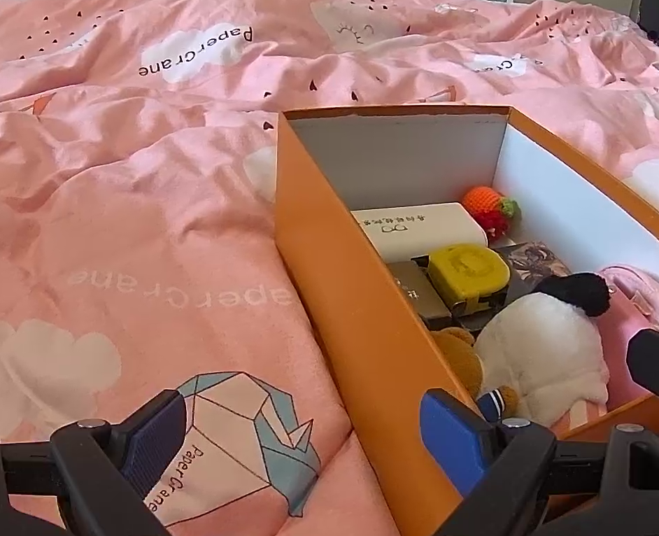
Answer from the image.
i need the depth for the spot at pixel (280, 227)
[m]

Around 0.399 meters.

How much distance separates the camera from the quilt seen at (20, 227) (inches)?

Around 14.6 inches.

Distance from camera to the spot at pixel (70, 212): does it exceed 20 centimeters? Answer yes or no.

Yes.

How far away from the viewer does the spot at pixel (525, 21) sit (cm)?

Around 109.7 centimeters.

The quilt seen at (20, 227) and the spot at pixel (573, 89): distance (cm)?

Around 60.5 centimeters.

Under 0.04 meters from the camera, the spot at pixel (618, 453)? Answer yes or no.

No.

